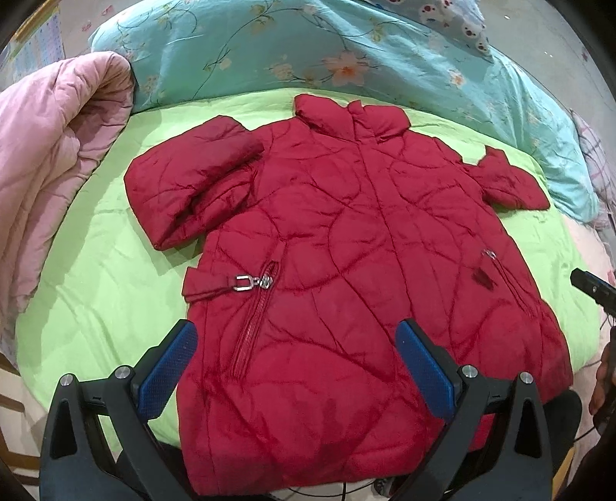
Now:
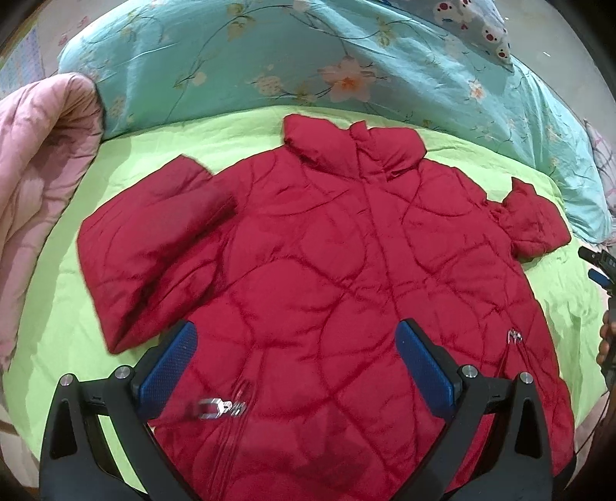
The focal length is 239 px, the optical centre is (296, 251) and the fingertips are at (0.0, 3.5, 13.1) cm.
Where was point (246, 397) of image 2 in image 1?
[273, 274]
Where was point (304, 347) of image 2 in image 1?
[318, 236]
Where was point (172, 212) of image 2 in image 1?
[217, 148]
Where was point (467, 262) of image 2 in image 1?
[442, 197]
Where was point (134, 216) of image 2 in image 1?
[186, 150]
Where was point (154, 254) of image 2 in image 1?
[205, 171]
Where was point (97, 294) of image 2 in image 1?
[149, 205]
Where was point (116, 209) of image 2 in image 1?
[167, 148]
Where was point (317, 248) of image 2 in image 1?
[323, 178]
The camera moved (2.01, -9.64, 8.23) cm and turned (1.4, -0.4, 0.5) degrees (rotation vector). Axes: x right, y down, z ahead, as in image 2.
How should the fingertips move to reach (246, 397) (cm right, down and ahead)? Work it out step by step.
Same point in image 1: (273, 274)
Lens distortion: too large to triangulate
Estimated depth ≈ 17.7 cm
Right of the camera ≈ -4.3 cm
Down from the camera ≈ 12.7 cm
Offset = (right, down, depth) - fingertips = (-4.3, 12.7, 17.7) - (0.0, 3.5, 13.1) = (-4.3, 9.2, 4.6) cm
Between the fingers? no
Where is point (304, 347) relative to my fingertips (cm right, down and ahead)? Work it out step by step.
Same point in image 1: (318, 236)
Lens distortion: small
With the camera's turn undone = (318, 236) rotated by (-1.4, 0.4, -0.5) degrees = (320, 242)
Disparity in y = 242 - 347 = -105 px
Pixels from centre = 242 - 251 = -9 px
Depth = (focal length * move down - pixels from centre * move ahead) / disparity = (239 * (-9.64) - (-9) * 8.23) / (-105) = (-2303.96 - (-74.07)) / (-105) = -2229.89 / (-105) = 21.2 cm
Right of the camera ≈ 0.8 cm
Down from the camera ≈ 8.9 cm
Offset = (right, down, depth) - fingertips = (0.8, 8.9, 21.2) - (0.0, 3.5, 13.1) = (0.8, 5.4, 8.1) cm
Between the fingers? no
